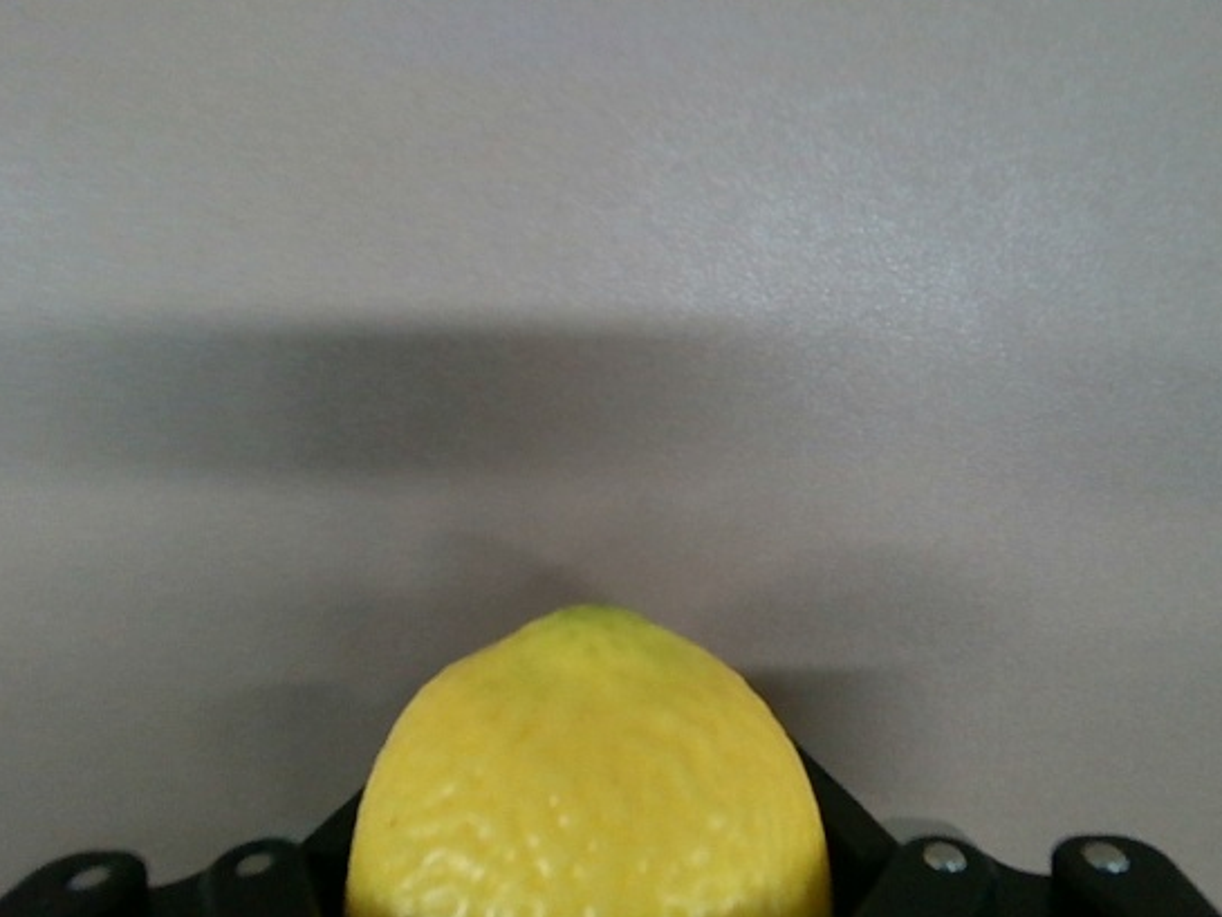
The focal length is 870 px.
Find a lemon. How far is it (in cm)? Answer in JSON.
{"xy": [586, 801], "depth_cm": 9.6}
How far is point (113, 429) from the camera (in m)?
0.155
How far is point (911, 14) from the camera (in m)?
0.149
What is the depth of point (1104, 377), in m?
0.155
